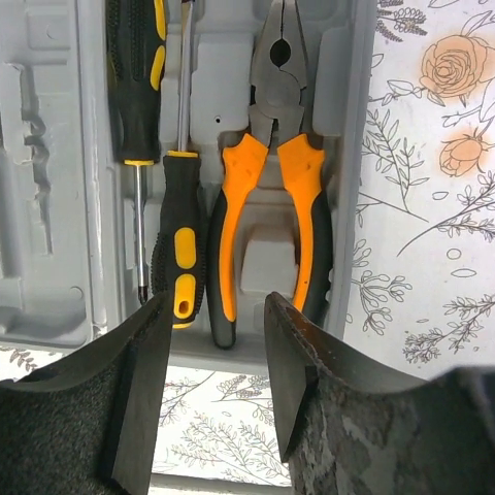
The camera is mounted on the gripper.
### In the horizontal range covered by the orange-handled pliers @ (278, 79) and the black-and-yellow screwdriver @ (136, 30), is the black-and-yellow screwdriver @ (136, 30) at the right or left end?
left

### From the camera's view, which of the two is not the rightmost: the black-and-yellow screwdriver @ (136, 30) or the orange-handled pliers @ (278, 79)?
the black-and-yellow screwdriver

